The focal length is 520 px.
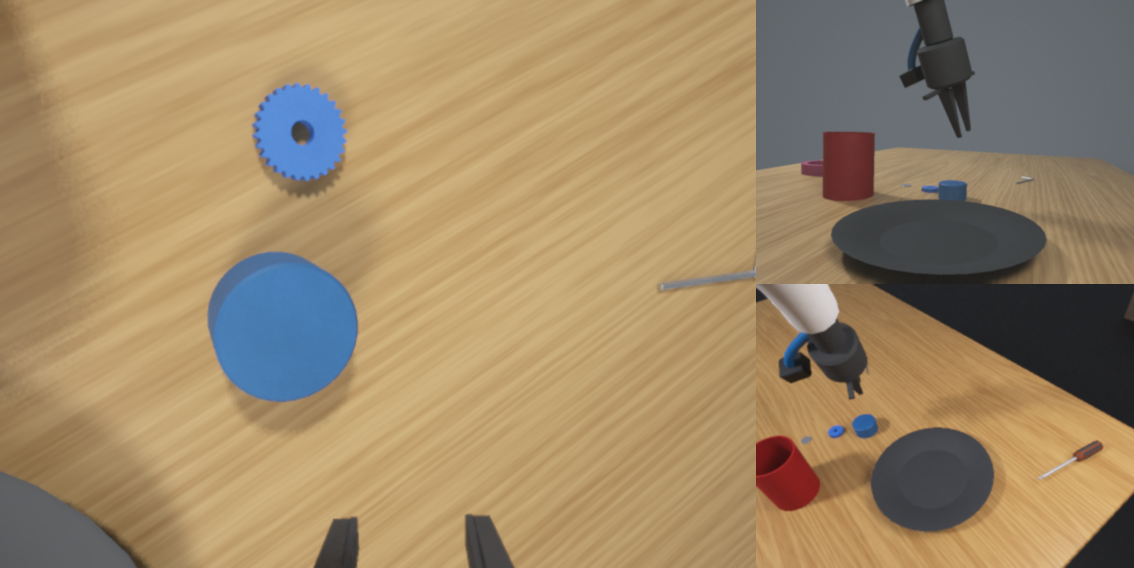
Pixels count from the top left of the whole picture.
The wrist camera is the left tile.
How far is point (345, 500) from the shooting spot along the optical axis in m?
0.226

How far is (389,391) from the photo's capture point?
0.224 meters

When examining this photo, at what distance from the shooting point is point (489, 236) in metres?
0.228

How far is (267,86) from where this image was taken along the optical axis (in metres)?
0.182

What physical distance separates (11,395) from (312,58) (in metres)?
0.149

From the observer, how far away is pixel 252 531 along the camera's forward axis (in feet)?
0.697

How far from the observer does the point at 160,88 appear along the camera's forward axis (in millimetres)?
170

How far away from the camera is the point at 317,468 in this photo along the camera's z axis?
21.8cm

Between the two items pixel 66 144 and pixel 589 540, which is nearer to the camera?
pixel 66 144

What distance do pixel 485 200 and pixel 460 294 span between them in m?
0.041

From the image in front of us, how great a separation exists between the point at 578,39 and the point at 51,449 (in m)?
0.258

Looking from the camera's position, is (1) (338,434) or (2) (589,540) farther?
(2) (589,540)

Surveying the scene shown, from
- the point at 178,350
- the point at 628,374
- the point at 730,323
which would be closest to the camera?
the point at 178,350

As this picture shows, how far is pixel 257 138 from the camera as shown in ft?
0.591

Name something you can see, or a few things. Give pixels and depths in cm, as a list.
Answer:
- hex key [729,276]: 28.9 cm
- gear [280,124]: 17.9 cm
- cylinder [280,327]: 17.2 cm

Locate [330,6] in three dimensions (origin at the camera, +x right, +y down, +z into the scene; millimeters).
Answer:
(-16, -96, 184)

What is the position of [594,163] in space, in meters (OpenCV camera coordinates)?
(0.101, -0.056, 0.241)

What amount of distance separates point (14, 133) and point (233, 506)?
0.149 metres
